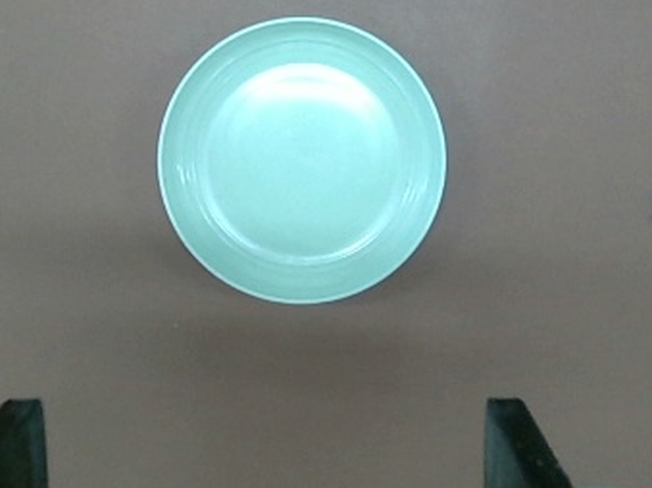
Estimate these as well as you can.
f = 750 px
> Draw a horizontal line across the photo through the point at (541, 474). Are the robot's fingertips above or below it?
The robot's fingertips appear above the point at (541, 474) in the photo.
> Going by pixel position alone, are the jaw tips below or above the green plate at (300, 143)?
The jaw tips appear below the green plate at (300, 143) in the picture.
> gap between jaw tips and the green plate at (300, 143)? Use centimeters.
36.9 centimeters away.
